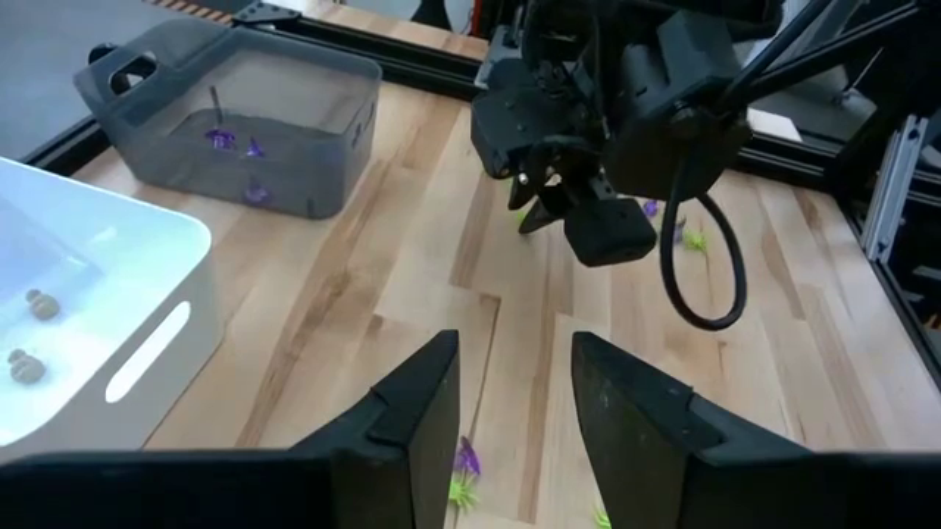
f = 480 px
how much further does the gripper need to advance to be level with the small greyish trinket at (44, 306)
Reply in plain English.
Something like 0.166 meters.
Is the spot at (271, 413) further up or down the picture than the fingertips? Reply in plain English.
The spot at (271, 413) is further down in the picture.
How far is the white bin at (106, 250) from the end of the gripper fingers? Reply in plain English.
Approximately 0.313 meters.
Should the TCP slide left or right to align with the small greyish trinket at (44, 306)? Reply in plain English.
The answer is left.
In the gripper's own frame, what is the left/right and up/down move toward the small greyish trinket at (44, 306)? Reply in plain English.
Move the gripper 0.275 meters to the left and 0.065 meters down.
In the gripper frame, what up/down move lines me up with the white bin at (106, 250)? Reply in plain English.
The TCP, moving up or down in the tool frame to center on the white bin at (106, 250), needs to go 0.036 meters down.
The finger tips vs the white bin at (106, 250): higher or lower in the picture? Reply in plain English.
In the picture, the finger tips appear lower than the white bin at (106, 250).
